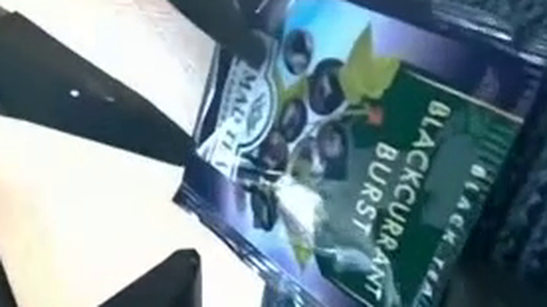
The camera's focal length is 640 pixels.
> Determine the distance from the point at column 104, row 220 to the point at column 82, row 125. [inches] Just the number.
2.6
> Compute the depth of the point at column 82, row 125 in camera coordinates. [inches] Just the number.
5.1
> What's the straight distance from the point at column 456, row 125 over to the point at column 248, row 68 (inches)? Just the number.
1.8
> please estimate depth for the point at column 456, row 125
[inches] Just the number.
4.0
> Work out how far the point at column 437, row 0 is from the point at column 26, row 268. [inches] Just the number.
7.3
> How far from the camera would you say the point at column 26, row 268 is (inches)? Just the number.
9.1
